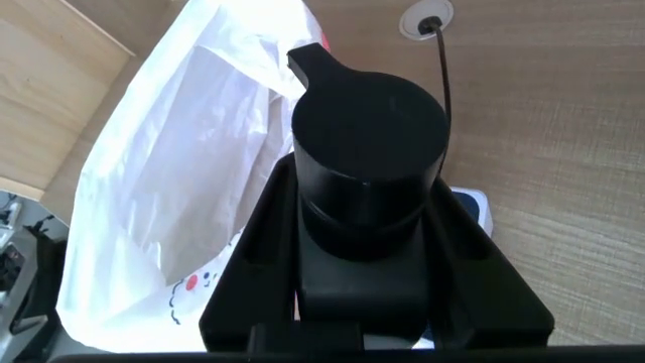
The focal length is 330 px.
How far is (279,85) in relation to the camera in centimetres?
31.7

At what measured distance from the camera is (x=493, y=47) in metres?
0.300

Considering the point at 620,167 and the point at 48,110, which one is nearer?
the point at 620,167

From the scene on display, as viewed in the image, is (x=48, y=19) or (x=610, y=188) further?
(x=48, y=19)

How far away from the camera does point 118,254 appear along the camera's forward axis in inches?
13.29

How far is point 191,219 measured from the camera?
1.224 ft

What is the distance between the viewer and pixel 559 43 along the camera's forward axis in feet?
0.893

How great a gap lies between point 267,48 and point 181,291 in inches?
9.04

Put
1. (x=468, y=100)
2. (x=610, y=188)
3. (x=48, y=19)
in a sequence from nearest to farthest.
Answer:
(x=610, y=188) → (x=468, y=100) → (x=48, y=19)

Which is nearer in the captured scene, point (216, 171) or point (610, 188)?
point (610, 188)

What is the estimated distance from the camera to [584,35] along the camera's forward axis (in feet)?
0.872

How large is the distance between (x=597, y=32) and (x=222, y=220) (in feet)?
1.230

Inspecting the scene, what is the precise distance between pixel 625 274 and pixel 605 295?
0.67 inches

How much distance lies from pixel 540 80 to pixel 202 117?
1.069 feet

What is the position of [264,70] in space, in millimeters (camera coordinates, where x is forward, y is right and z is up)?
(325, -56, 109)

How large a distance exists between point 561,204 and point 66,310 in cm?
39.9

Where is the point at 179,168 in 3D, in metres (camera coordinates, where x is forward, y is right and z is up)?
(0.368, -0.158, 0.013)

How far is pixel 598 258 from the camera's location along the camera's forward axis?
19.8 cm

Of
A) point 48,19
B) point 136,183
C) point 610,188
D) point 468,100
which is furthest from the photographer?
point 48,19

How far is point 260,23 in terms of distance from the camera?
0.311 m

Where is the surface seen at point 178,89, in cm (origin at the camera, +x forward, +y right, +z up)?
(34.0, -14.8, 9.5)

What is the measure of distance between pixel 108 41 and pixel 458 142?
66.7 centimetres

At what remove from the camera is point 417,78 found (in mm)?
327
